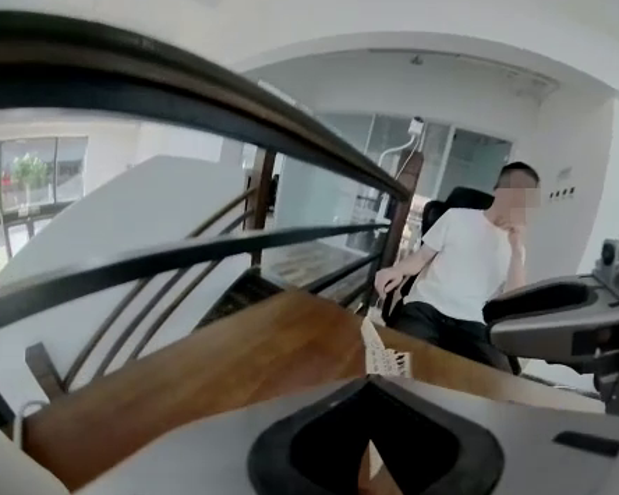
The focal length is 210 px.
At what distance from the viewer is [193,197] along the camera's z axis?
1.76 meters

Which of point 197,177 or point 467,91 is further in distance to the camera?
point 467,91

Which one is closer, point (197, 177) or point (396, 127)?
point (197, 177)

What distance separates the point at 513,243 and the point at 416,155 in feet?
2.97

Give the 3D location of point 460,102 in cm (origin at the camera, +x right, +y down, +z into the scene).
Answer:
(204.9, -222.2, 223.7)

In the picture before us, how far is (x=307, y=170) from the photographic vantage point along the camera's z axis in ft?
14.02

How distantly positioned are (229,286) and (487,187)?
3.67m

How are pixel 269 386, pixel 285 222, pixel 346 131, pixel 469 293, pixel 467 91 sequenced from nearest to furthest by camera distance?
pixel 269 386, pixel 469 293, pixel 467 91, pixel 346 131, pixel 285 222

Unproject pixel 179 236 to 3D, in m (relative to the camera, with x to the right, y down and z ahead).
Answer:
(-1.103, -0.106, 1.723)

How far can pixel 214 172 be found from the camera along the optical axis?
186.5 centimetres

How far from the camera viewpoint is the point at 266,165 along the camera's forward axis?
2.12 metres

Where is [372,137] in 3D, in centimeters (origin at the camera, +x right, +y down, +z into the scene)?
(103.1, -196.8, 337.6)

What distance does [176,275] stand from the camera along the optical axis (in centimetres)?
172.9

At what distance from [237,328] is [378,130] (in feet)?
12.85

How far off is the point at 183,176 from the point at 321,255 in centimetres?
235.4

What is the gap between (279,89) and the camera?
3.19 m

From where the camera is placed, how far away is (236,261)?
2.29m

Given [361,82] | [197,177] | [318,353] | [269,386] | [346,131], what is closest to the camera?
[269,386]

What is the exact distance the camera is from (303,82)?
3402 mm

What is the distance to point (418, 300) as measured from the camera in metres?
0.84

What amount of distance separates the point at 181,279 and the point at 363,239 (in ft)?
10.14

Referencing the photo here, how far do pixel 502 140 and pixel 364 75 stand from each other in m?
2.44

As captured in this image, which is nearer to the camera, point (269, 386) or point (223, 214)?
point (269, 386)
